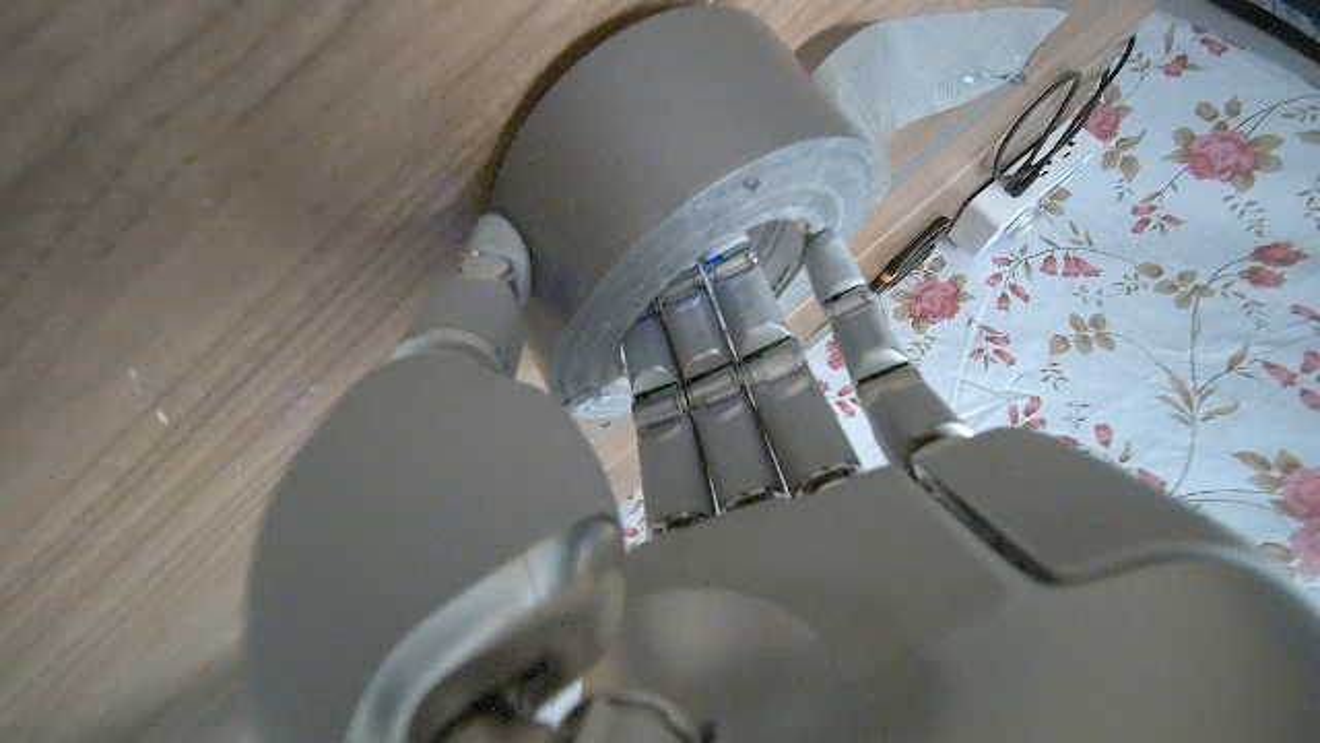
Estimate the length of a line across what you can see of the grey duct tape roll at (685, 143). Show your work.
True size ≈ 9.0 cm
Edge pixels: (535, 286), (807, 78)
Size in pixels = √((807 - 535)² + (286 - 78)²) = 342 px
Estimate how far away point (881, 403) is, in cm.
10.1
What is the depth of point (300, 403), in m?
0.154
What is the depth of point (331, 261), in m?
0.124
